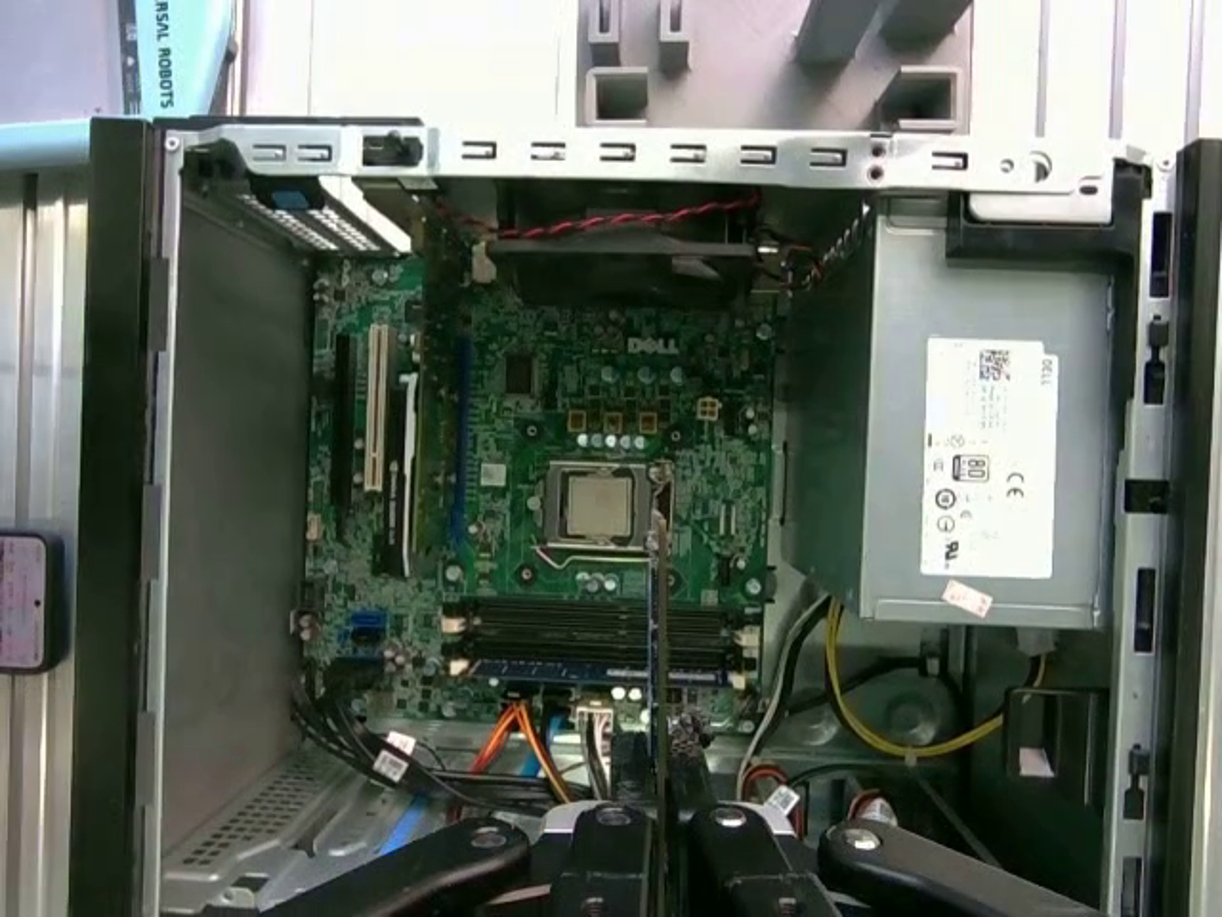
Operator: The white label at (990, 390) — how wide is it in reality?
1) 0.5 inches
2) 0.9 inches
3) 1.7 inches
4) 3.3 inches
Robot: 3) 1.7 inches
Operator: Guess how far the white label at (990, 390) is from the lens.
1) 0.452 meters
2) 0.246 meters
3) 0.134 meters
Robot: 2) 0.246 meters
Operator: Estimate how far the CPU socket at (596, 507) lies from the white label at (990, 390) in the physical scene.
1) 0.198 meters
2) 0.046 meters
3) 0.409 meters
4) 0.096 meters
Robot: 1) 0.198 meters
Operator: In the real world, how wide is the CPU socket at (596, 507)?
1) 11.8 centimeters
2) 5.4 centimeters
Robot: 2) 5.4 centimeters
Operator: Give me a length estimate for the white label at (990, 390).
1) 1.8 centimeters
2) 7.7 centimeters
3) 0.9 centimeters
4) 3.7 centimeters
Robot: 2) 7.7 centimeters
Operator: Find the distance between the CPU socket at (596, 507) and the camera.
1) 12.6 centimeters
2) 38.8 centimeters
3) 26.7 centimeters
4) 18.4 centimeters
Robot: 2) 38.8 centimeters
